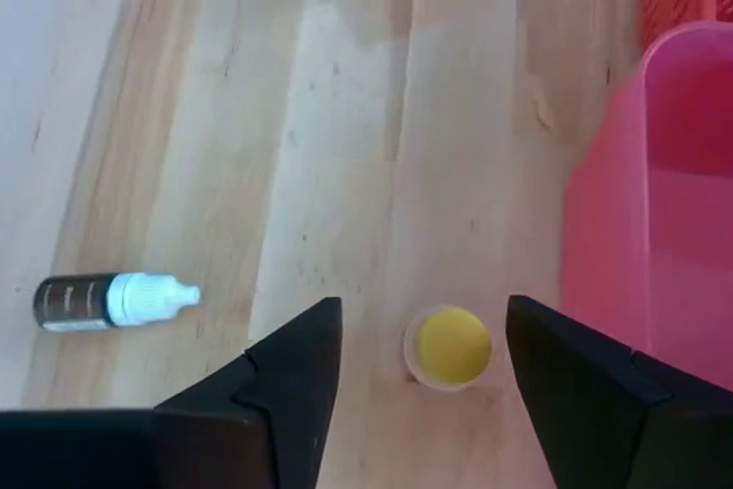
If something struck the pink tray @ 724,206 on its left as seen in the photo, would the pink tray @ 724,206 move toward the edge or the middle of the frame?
The edge
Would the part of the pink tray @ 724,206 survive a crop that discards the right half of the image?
No
